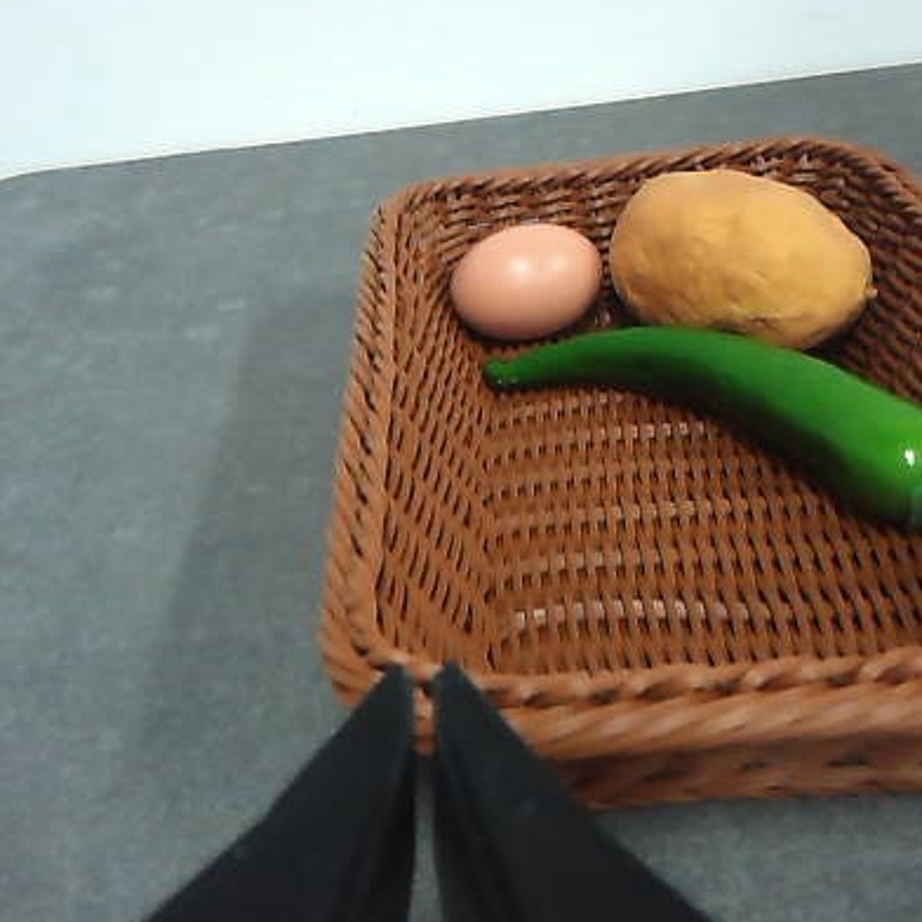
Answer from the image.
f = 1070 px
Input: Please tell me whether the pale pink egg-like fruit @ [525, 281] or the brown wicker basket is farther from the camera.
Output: the pale pink egg-like fruit
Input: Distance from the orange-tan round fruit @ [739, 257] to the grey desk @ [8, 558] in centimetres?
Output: 26.2 centimetres
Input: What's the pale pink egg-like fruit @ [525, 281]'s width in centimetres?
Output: 5.7 centimetres
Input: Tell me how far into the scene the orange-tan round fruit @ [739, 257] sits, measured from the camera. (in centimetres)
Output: 35.6 centimetres
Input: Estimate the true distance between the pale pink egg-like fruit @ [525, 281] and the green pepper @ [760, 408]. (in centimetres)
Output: 11.2 centimetres
